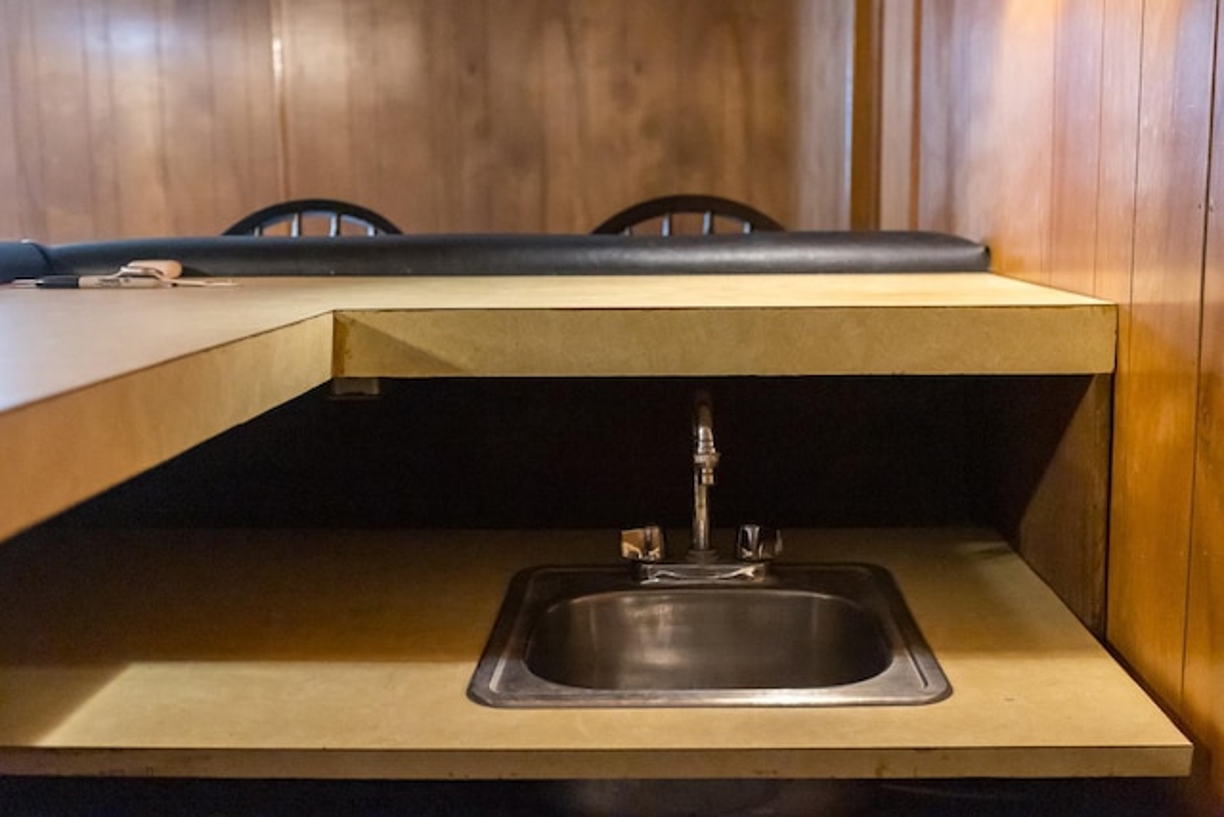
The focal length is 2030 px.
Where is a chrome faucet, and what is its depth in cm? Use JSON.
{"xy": [700, 544], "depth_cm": 192.5}
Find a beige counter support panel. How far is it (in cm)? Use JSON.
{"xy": [721, 339], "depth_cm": 170.9}
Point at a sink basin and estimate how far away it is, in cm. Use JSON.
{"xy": [706, 641], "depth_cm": 191.6}
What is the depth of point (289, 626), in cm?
181.7
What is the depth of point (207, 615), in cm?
185.2
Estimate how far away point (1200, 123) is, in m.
1.53
